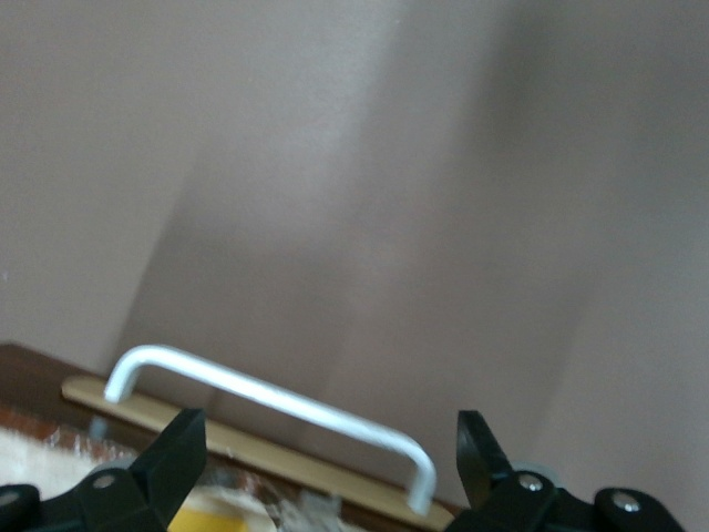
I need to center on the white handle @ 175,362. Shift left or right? Left.
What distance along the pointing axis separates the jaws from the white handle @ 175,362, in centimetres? 11 cm.
